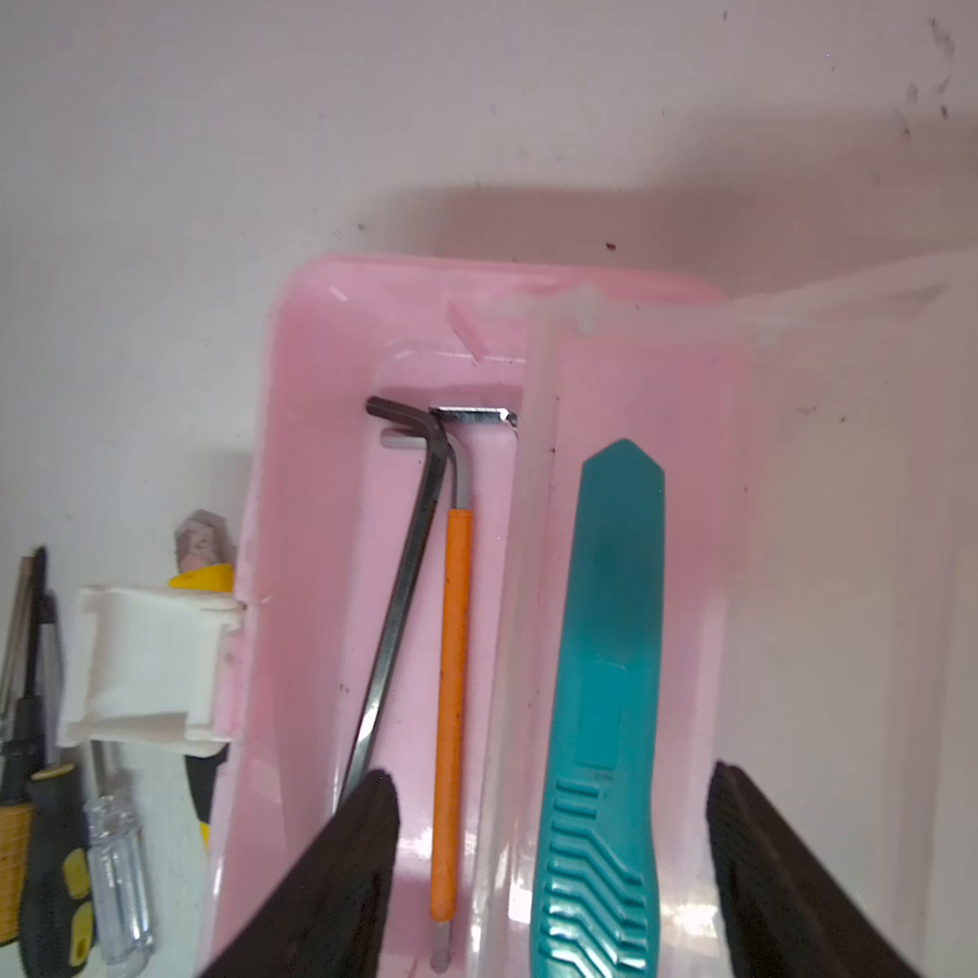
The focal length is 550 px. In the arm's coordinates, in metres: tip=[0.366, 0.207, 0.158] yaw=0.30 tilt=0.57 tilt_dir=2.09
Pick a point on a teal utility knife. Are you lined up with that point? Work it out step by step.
Teal utility knife: pixel (593, 901)
Going straight down, the gripper lands at: (565, 703)
Gap right in the picture ≈ 0.007 m
Gap up in the picture ≈ -0.047 m
Picture right, in the arm's axes = (cos(yaw), sin(yaw)) = (cos(0.30), sin(0.30)) = (0.955, 0.296)
Picture up, in the arm's axes = (-sin(yaw), cos(yaw)) = (-0.296, 0.955)
Move = gap right × picture right + gap up × picture up = 0.007 × (0.955, 0.296) + (-0.047) × (-0.296, 0.955) = (0.021, -0.043) m
Goal = tip + move = (0.366, 0.207) + (0.021, -0.043) = (0.387, 0.164) m
Distance to move = √(0.021² + (-0.043)²) = 0.048 m
Lined up (within 0.02 m)? 0.048 ≥ 0.02, so no
